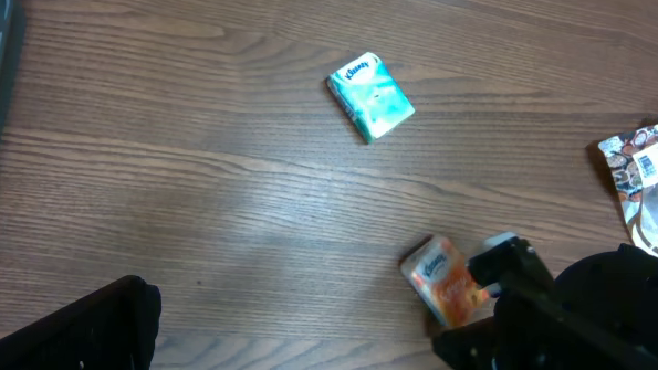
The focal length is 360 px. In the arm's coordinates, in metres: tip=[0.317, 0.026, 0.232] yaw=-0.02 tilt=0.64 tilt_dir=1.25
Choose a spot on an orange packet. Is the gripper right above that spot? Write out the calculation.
Orange packet: pixel (445, 287)
Going straight down, the gripper lands at: (264, 247)
Offset right in the picture ≈ 0.163 m
Offset up in the picture ≈ -0.034 m
Picture right, in the arm's axes = (cos(yaw), sin(yaw)) = (cos(-0.02), sin(-0.02)) = (1.000, -0.020)
Picture up, in the arm's axes = (-sin(yaw), cos(yaw)) = (0.020, 1.000)
Move = offset right × picture right + offset up × picture up = 0.163 × (1.000, -0.020) + (-0.034) × (0.020, 1.000) = (0.162, -0.037) m
Target = tip + move = (0.317, 0.026) + (0.162, -0.037) = (0.479, -0.011) m
Length of the move = √(0.162² + (-0.037)²) = 0.166 m
Lined up (within 0.02 m)? 0.166 ≥ 0.02, so no
